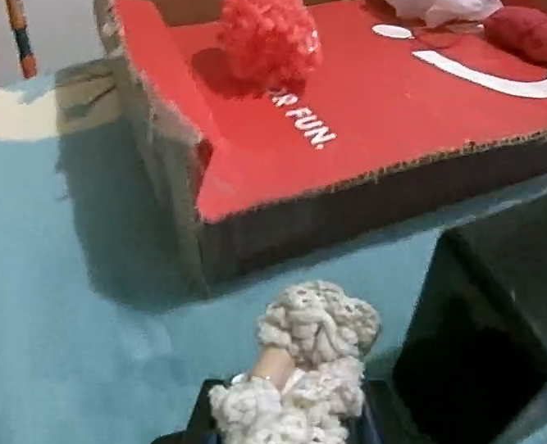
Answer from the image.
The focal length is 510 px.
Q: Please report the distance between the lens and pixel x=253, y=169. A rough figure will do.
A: 21 cm
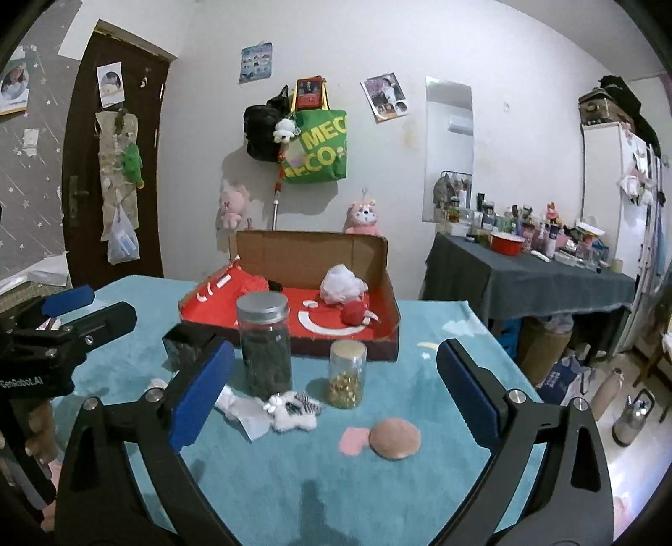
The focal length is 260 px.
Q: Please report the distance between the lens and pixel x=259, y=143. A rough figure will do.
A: 116 cm
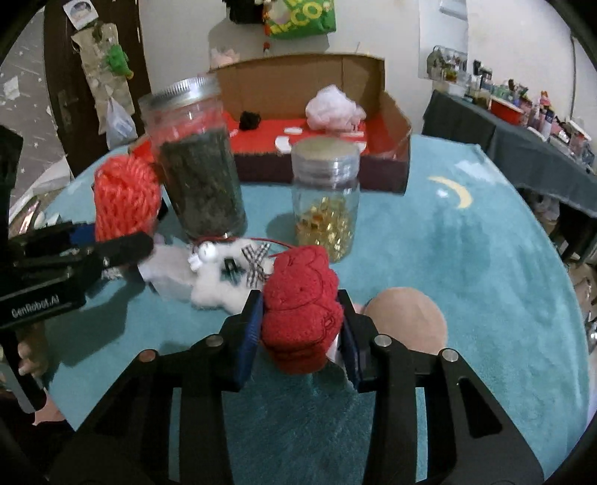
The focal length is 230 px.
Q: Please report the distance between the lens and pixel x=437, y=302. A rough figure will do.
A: 13 cm
